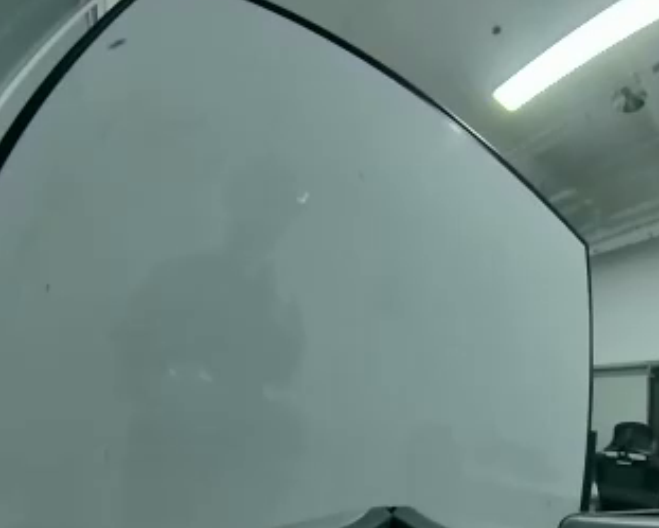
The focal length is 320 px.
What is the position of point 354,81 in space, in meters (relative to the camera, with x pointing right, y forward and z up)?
(0.028, 0.465, 0.269)

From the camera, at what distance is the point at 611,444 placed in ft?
3.37

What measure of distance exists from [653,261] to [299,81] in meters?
2.75

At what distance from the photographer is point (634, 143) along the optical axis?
1.63 metres

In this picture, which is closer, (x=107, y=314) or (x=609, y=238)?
(x=107, y=314)

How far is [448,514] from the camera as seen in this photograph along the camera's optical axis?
0.994ft

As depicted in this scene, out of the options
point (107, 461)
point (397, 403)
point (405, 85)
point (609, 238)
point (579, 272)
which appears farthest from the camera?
point (609, 238)

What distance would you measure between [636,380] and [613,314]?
1.804ft

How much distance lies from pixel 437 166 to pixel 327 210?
22.3cm

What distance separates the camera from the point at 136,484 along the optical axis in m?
0.21

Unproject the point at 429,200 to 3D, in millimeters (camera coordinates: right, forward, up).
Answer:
(139, 455, 95)

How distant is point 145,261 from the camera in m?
0.28

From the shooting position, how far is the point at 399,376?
0.34 m

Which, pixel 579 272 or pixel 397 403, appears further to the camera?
pixel 579 272

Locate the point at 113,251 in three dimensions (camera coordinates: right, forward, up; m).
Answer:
(-0.187, 0.268, 0.019)

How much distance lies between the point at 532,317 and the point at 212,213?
0.53 meters

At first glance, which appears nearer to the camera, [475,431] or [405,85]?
[475,431]

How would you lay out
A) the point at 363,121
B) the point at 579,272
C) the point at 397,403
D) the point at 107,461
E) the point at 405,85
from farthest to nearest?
the point at 579,272 > the point at 405,85 > the point at 363,121 > the point at 397,403 > the point at 107,461

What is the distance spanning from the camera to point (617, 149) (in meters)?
1.72

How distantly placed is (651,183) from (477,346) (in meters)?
2.61

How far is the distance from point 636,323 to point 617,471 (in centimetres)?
128.2

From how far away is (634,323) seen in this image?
66.16 inches

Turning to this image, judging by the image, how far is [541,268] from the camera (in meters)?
0.56
